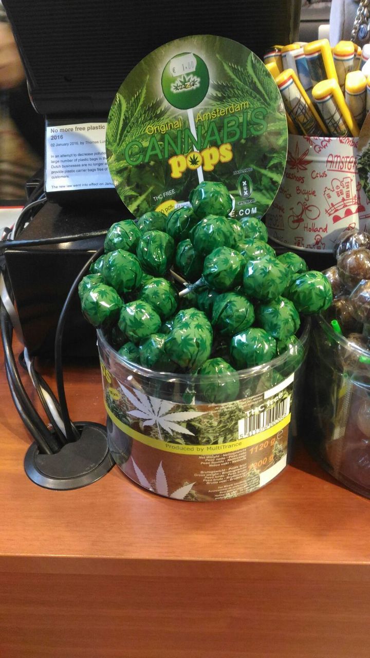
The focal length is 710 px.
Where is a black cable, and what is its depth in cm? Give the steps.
Location: (58, 348)
Endpoints: (68, 441), (98, 249)
Span in the image = √((98 - 68)² + (441 - 249)²) = 194 px
Real span ≈ 15.9 cm
Depth = focal length · real span / span in the image = 710 · 15.9 / 194 = 58.2 cm
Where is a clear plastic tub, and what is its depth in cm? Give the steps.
Location: (202, 428)
Endpoints: (107, 428), (295, 422)
Span in the image = √((295 - 107)² + (428 - 422)²) = 188 px
Real span ≈ 13.3 cm
Depth = focal length · real span / span in the image = 710 · 13.3 / 188 = 50.2 cm
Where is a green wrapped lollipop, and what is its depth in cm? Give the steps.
Location: (189, 344)
Endpoints: (179, 365), (200, 322)
Span in the image = √((200 - 179)² + (365 - 322)²) = 48 px
Real span ≈ 3.0 cm
Depth = focal length · real span / span in the image = 710 · 3.0 / 48 = 44.4 cm
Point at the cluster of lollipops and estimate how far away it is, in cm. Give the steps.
Location: (199, 290)
Endpoints: (83, 280), (330, 302)
Span in the image = √((330 - 83)² + (302 - 280)²) = 248 px
Real span ≈ 16.7 cm
Depth = focal length · real span / span in the image = 710 · 16.7 / 248 = 47.8 cm
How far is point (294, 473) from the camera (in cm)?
56.2
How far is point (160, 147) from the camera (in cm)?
57.2
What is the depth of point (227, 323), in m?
0.463
